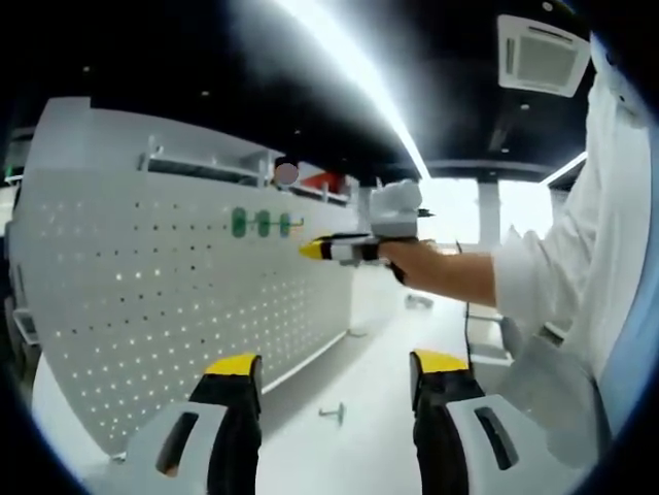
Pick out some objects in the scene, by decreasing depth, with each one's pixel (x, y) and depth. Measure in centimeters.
- green round object: [284, 224]; 39.0 cm
- green round object: [263, 218]; 34.2 cm
- green round object: [239, 216]; 30.0 cm
- metal hook: [340, 413]; 30.0 cm

